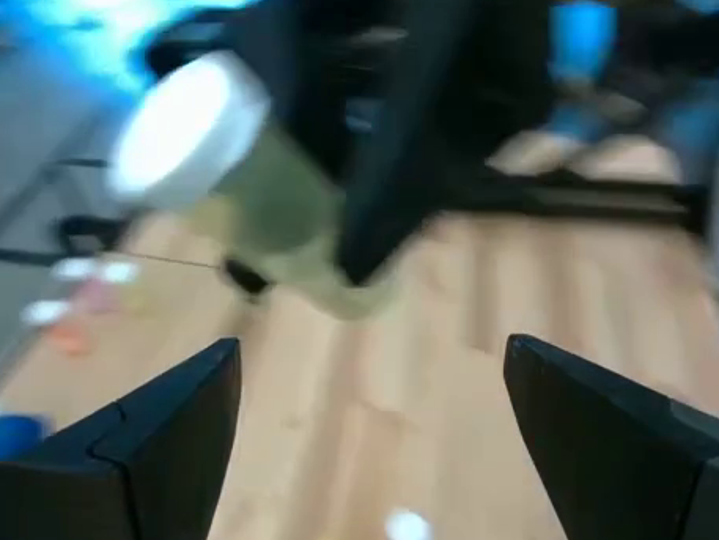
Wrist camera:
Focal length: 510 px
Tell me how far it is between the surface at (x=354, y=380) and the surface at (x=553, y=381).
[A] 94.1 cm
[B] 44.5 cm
B
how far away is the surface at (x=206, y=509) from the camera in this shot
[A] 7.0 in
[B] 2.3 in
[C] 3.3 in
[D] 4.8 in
C
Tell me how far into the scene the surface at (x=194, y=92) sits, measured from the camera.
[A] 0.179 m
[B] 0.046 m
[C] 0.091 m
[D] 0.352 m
C
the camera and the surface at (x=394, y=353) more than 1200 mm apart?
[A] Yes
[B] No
B
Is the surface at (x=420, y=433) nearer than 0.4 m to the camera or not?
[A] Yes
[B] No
B
